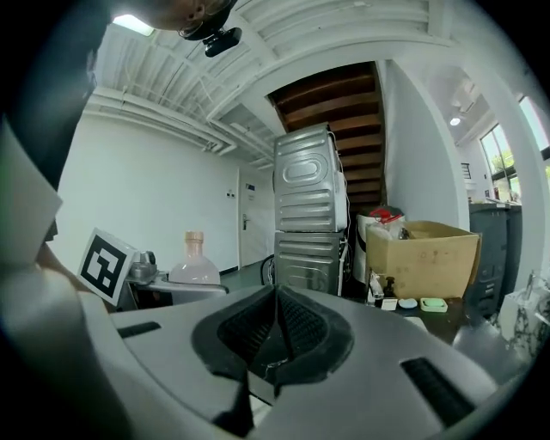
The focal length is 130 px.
**In terms of depth, which comes first from the camera: the spot at pixel [225, 139] or the spot at pixel [329, 109]?**
the spot at pixel [329, 109]

**Quick sanity check: the spot at pixel [198, 179] more than 250 centimetres out from the camera?**
no

**When you look at this photo, can you tell me which of the two, the spot at pixel [167, 213] or the spot at pixel [232, 192], is positioned farther away from the camera that took it?**
the spot at pixel [232, 192]

**Work out how far the spot at pixel [166, 168] is from the camera's viewpoint. No need to be exact. Write numbers in words.**
one hundred forty-two centimetres

